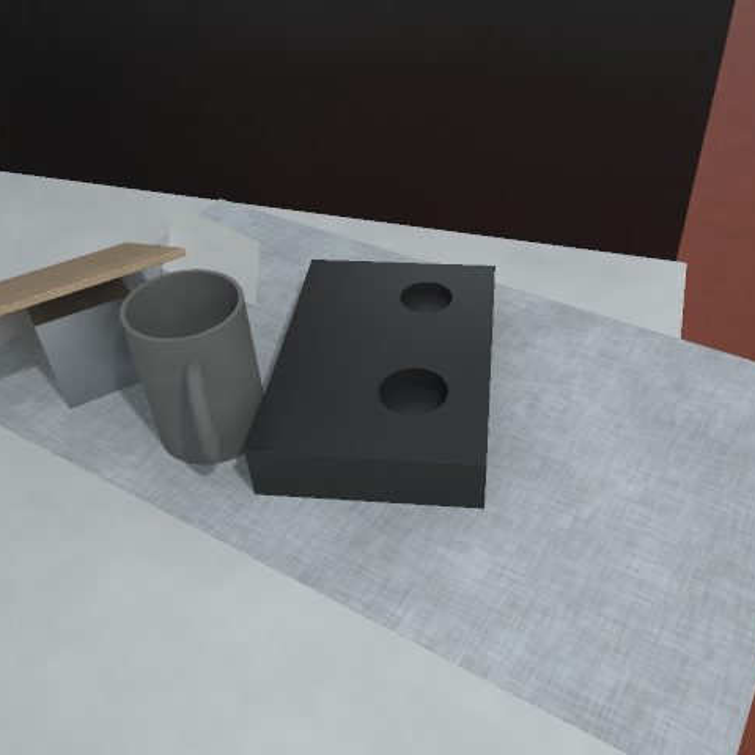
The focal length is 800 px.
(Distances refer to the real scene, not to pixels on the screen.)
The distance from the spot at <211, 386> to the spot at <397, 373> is 12.2 centimetres.
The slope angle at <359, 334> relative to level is 0°.
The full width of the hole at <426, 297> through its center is 3.9 centimetres.
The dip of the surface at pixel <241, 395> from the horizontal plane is 90°.
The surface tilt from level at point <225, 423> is 90°.
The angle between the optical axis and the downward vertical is 49°.
